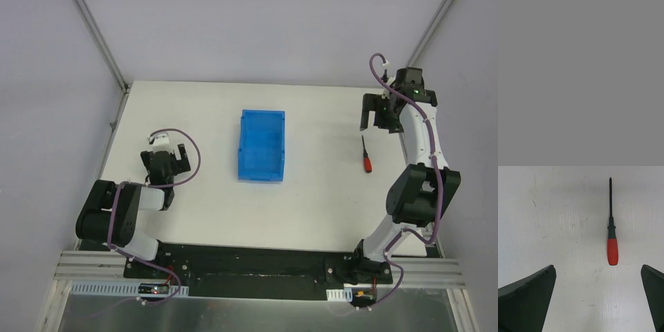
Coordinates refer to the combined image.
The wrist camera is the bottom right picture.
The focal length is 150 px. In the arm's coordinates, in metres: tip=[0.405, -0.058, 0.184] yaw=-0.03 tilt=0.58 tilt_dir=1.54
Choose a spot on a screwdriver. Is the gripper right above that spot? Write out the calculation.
Screwdriver: at (611, 228)
Going straight down, the gripper lands at: (599, 233)
Offset right in the picture ≈ 0.024 m
Offset up in the picture ≈ 0.013 m
Picture right, in the arm's axes = (cos(yaw), sin(yaw)) = (cos(-0.03), sin(-0.03)) = (1.000, -0.030)
Picture up, in the arm's axes = (-sin(yaw), cos(yaw)) = (0.030, 1.000)
Move = offset right × picture right + offset up × picture up = 0.024 × (1.000, -0.030) + 0.013 × (0.030, 1.000) = (0.024, 0.012) m
Target = tip + move = (0.405, -0.058) + (0.024, 0.012) = (0.429, -0.046) m
Distance to move = √(0.024² + 0.012²) = 0.027 m
Lined up (within 0.02 m)? 0.027 ≥ 0.02, so no
